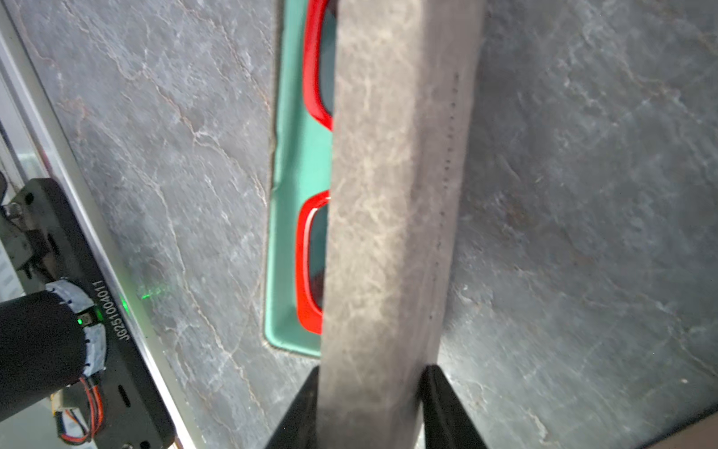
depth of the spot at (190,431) Approximately 21.2 centimetres.
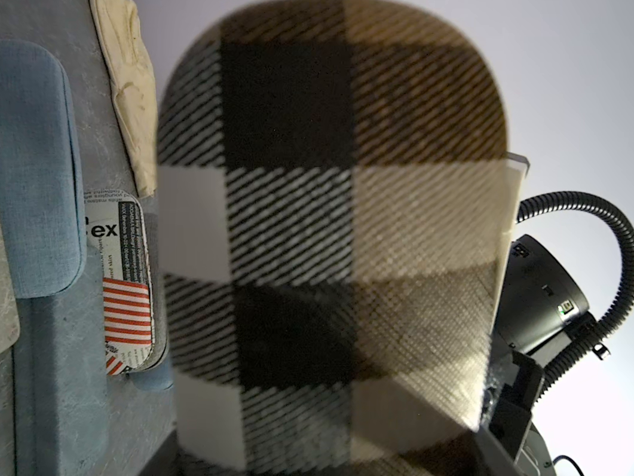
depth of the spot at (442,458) Approximately 7.4 centimetres.
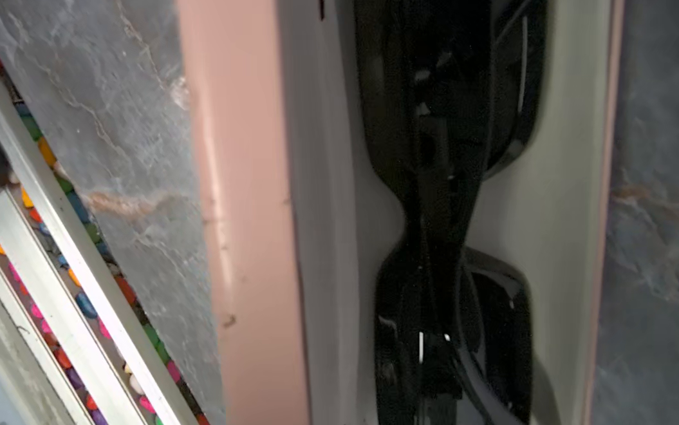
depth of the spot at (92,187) Approximately 15.4 centimetres.
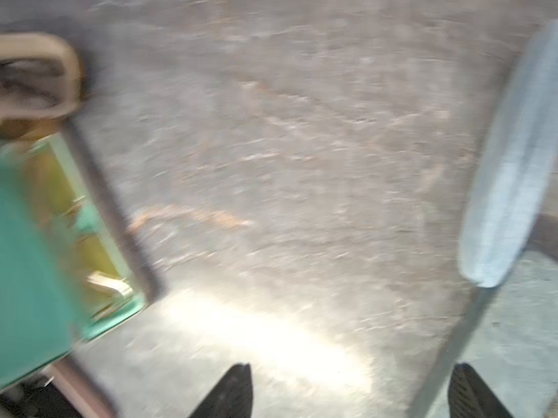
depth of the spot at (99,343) Approximately 34.1 centimetres.
